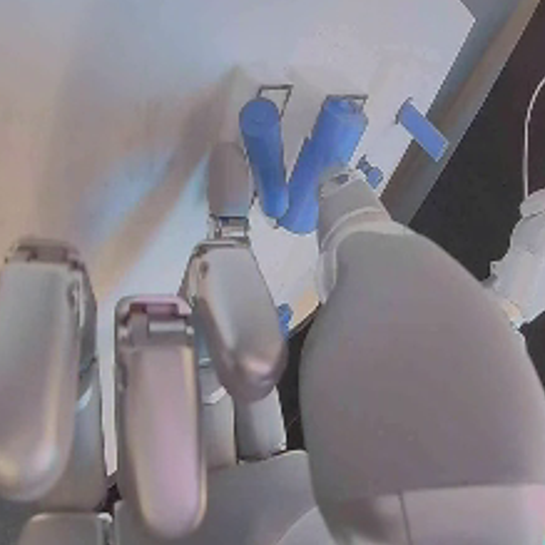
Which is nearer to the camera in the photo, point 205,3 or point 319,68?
point 205,3

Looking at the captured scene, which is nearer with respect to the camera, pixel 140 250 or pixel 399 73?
pixel 140 250

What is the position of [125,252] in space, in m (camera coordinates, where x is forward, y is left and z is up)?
(0.136, 0.063, 0.007)

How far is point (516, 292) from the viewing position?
315mm

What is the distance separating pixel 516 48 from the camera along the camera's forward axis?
0.52 meters

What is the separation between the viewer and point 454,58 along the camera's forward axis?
277 millimetres

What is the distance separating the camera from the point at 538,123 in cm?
54.0

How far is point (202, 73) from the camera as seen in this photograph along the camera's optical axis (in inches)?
4.29

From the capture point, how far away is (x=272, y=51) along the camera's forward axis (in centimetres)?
12.4

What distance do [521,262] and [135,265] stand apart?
0.37 m

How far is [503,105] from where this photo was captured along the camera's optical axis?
57.5 centimetres

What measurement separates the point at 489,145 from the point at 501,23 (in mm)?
329

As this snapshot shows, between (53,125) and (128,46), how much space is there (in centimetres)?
2.8

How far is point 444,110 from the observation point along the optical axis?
380 millimetres

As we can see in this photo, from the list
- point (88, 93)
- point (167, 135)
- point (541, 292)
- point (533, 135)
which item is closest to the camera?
point (88, 93)

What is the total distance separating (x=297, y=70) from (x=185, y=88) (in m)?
0.06

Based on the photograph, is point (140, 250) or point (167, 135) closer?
point (167, 135)

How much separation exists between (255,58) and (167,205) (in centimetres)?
6.0

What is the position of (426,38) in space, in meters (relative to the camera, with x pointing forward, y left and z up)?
(0.210, -0.114, 0.139)

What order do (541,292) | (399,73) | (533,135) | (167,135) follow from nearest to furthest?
(167,135) → (399,73) → (541,292) → (533,135)

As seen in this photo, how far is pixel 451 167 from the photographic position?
27.20 inches

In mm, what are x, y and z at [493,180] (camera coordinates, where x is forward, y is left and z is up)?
(636, -489, 162)

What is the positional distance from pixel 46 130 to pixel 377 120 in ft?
0.69
